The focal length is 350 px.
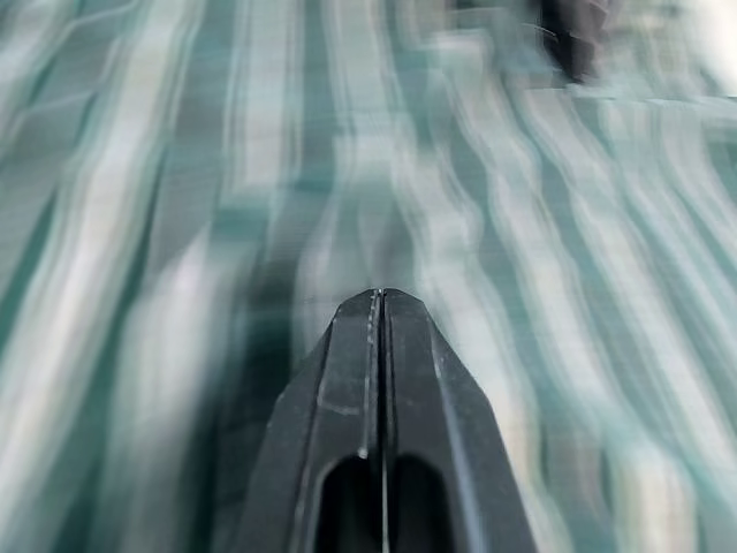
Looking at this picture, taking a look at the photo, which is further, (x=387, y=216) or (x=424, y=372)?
(x=387, y=216)

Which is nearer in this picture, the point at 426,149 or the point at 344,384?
the point at 344,384

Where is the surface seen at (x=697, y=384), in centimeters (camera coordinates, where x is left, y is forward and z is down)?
(-12.3, 13.2, 3.6)

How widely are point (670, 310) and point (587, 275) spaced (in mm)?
38

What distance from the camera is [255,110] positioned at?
0.498ft

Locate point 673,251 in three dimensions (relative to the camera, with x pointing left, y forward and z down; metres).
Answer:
(-0.140, 0.164, -0.018)

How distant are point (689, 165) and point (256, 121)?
237mm

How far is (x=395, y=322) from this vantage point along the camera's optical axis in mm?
72

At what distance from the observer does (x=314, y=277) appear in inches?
4.42

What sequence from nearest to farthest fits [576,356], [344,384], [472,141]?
1. [344,384]
2. [576,356]
3. [472,141]

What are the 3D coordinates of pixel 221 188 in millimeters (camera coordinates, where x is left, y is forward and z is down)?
(56, 128, -37)

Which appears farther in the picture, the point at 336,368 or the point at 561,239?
the point at 561,239

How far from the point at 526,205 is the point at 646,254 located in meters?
0.06

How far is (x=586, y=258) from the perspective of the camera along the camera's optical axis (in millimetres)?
150

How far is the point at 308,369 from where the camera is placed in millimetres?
65

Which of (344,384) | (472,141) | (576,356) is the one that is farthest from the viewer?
(472,141)

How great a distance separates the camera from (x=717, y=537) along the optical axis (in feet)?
0.33

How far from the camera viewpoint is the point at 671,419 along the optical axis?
12.2cm

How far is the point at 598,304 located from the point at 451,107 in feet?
0.39

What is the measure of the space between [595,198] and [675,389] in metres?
0.09

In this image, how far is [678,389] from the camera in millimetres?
129

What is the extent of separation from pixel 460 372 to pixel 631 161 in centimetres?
19.7

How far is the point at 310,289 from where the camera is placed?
10.9 cm
